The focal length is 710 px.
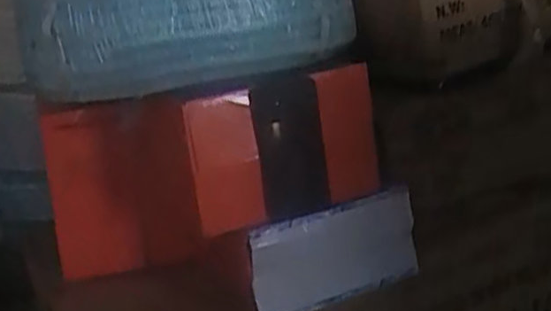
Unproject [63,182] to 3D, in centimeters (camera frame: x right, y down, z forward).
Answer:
(-34.0, 4.4, 112.2)

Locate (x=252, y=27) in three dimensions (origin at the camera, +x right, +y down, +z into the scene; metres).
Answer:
(-0.028, -0.158, 0.867)

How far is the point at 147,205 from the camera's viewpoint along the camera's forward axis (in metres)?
1.022

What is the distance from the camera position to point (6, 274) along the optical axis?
132.6 centimetres

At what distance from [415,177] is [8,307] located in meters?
0.756

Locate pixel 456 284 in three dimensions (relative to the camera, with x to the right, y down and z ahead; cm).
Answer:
(26.0, 18.5, 103.2)

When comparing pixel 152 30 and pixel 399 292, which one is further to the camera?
pixel 399 292

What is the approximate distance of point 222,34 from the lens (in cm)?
86.5

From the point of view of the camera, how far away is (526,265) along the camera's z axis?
1072 millimetres

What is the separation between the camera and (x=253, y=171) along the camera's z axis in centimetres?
86.5

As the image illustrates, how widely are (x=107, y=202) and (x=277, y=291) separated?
337mm

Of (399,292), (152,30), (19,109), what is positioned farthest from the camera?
(19,109)

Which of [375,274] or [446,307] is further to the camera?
[446,307]

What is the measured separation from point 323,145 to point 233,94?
13.8 cm

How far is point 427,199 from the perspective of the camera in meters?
0.977

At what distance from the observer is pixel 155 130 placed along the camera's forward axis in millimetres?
951

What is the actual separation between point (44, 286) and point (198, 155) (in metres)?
0.452

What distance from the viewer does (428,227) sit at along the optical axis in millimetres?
979

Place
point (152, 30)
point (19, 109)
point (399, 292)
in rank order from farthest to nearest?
point (19, 109) > point (399, 292) > point (152, 30)

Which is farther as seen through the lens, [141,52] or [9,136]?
[9,136]

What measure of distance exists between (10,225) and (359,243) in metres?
0.757

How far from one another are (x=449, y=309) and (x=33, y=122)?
765 mm

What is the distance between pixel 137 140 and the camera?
3.252ft
